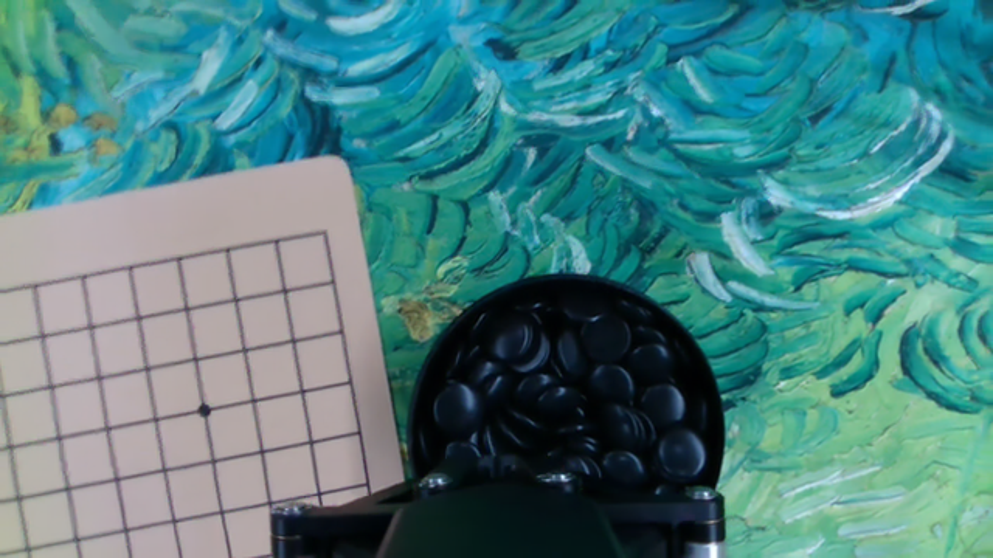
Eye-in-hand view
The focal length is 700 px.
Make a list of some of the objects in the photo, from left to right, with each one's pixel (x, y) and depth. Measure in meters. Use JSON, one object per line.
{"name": "black go stone", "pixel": [456, 450], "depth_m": 0.295}
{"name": "black go stone", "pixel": [458, 409], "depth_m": 0.293}
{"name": "black go stone", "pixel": [478, 371], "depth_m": 0.296}
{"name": "black go stone", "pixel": [495, 391], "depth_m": 0.296}
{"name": "black go stone", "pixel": [509, 337], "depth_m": 0.297}
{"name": "black go stone", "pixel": [528, 392], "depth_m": 0.298}
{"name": "black go stone", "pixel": [542, 352], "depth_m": 0.298}
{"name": "black go stone", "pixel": [556, 402], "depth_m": 0.298}
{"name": "black go stone", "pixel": [571, 361], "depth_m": 0.297}
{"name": "black go stone", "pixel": [577, 307], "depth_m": 0.295}
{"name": "black go stone", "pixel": [587, 467], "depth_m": 0.298}
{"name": "black bowl", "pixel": [590, 377], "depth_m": 0.299}
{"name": "black go stone", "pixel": [607, 338], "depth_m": 0.297}
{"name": "black go stone", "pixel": [608, 383], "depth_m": 0.298}
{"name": "black go stone", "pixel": [621, 468], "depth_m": 0.297}
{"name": "black go stone", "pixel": [621, 428], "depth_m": 0.297}
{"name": "black go stone", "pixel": [641, 335], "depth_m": 0.297}
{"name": "black go stone", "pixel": [650, 365], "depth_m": 0.298}
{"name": "black go stone", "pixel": [664, 405], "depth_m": 0.298}
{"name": "black go stone", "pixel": [680, 454], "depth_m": 0.294}

